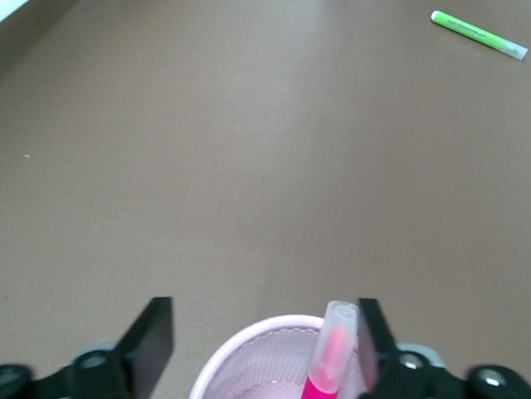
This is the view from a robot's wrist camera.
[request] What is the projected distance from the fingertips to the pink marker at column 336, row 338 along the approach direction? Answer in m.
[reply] I'd say 0.012 m.
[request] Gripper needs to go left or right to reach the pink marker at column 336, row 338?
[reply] The pink marker at column 336, row 338? right.
